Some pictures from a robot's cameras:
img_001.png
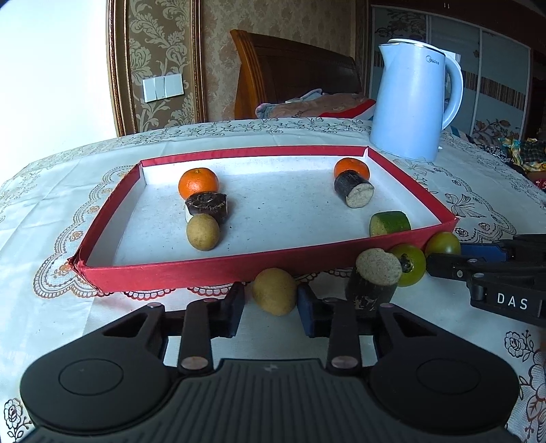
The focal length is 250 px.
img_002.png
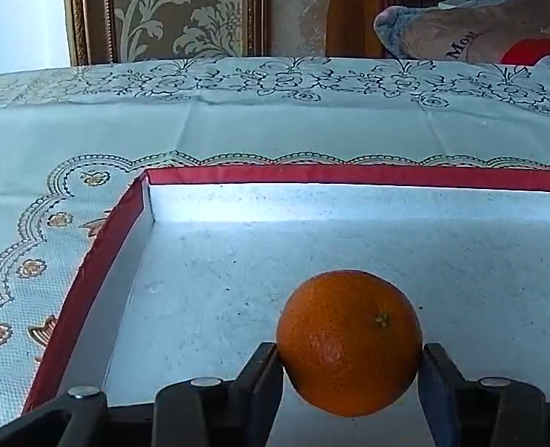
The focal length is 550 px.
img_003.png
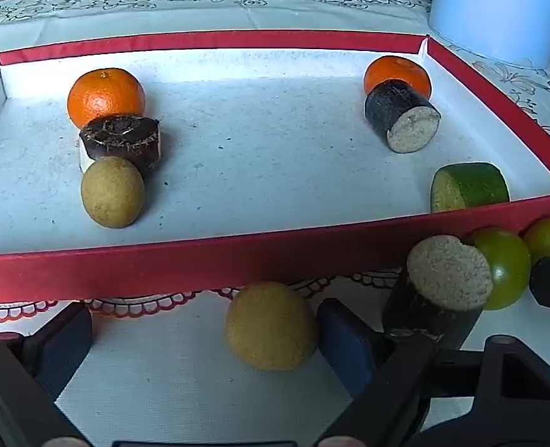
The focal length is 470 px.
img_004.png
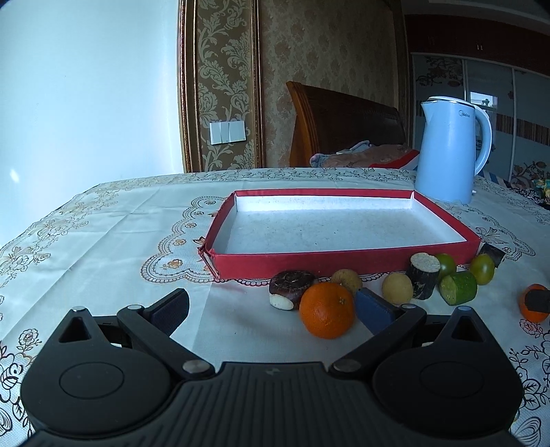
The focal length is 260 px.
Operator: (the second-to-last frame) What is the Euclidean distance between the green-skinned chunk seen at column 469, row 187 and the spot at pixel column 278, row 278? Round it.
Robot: about 4 in
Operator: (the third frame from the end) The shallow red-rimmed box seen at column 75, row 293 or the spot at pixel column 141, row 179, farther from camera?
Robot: the spot at pixel column 141, row 179
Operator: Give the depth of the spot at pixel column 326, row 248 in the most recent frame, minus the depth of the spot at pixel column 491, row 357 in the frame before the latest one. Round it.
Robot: 8 in
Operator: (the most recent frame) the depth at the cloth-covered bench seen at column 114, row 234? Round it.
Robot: about 14 in
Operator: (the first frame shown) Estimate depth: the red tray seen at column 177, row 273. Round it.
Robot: about 6 in
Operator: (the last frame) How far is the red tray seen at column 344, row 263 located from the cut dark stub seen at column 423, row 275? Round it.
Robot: about 3 in
